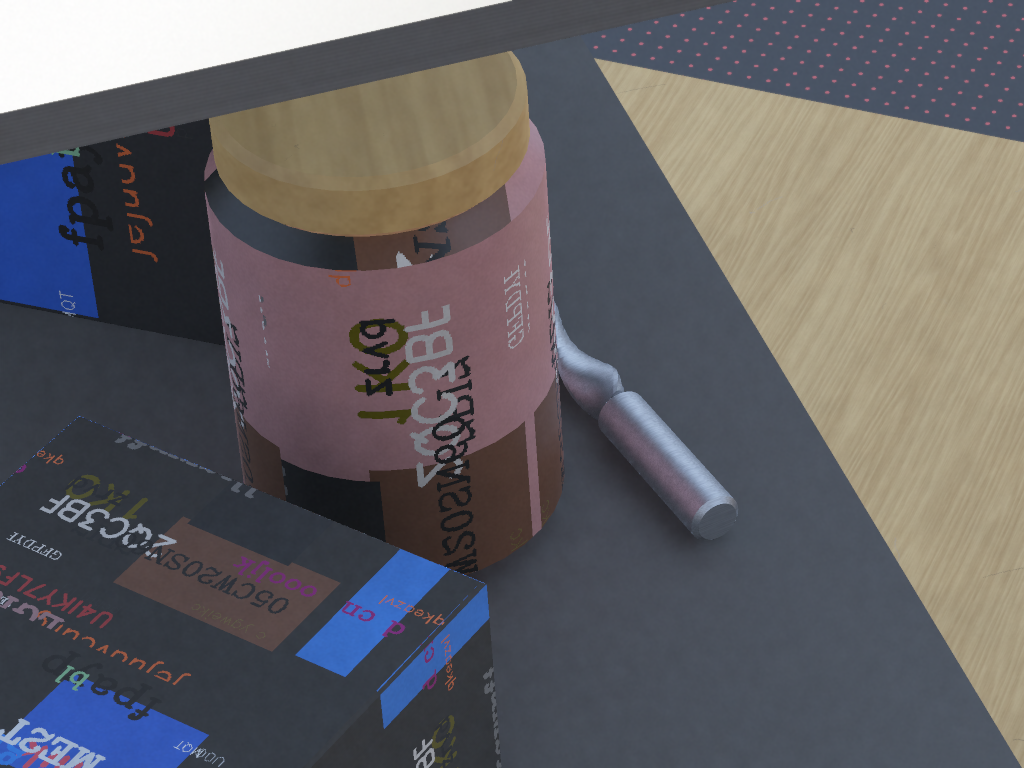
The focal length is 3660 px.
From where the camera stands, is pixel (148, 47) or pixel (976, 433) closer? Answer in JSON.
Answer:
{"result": "pixel (148, 47)"}
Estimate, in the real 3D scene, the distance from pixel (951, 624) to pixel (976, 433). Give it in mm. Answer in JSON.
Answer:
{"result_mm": 99}
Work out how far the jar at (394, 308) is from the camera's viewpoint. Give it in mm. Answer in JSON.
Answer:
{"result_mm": 751}
